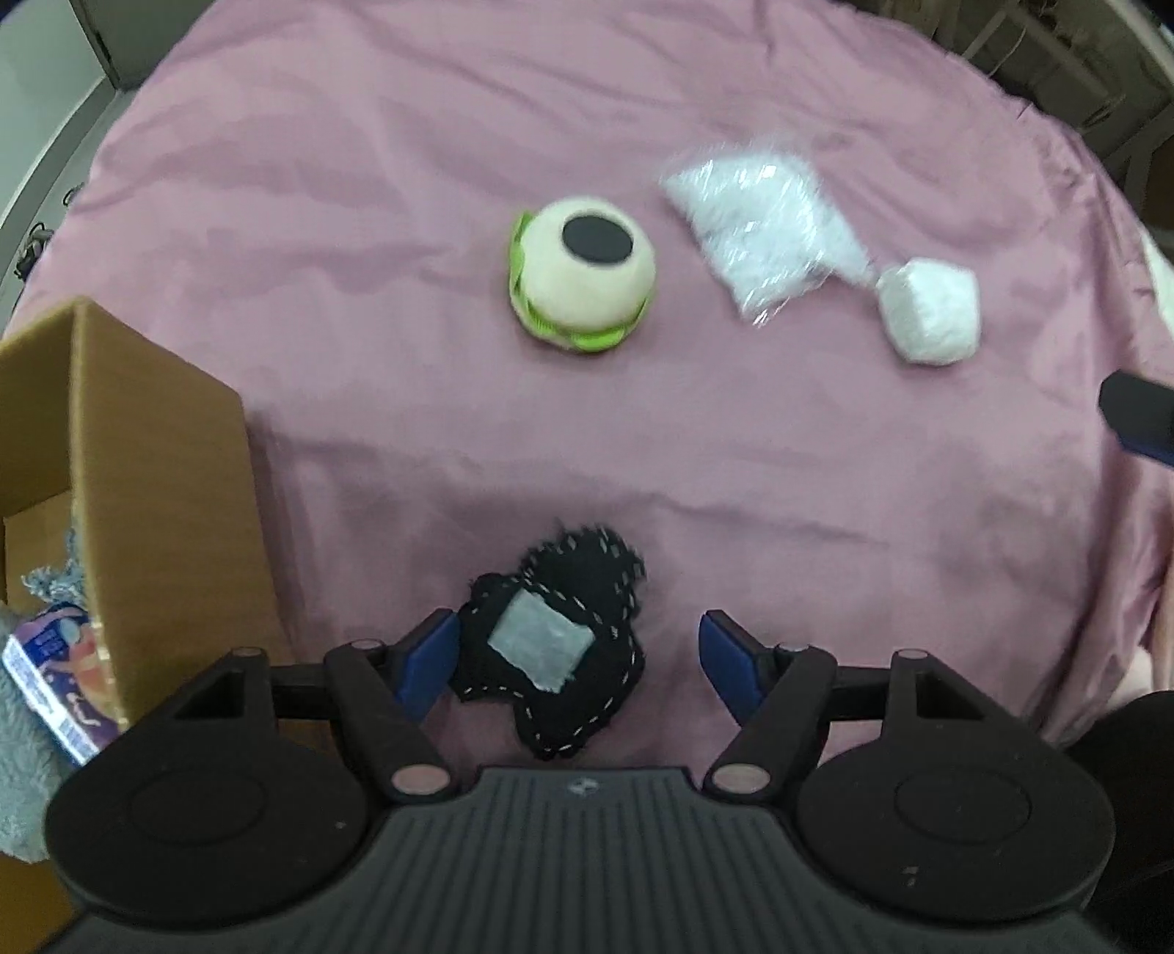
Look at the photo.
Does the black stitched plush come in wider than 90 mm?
no
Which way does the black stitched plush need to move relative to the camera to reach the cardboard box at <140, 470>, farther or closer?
closer
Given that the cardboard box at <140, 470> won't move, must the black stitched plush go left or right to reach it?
left
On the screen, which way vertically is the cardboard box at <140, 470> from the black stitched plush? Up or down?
up
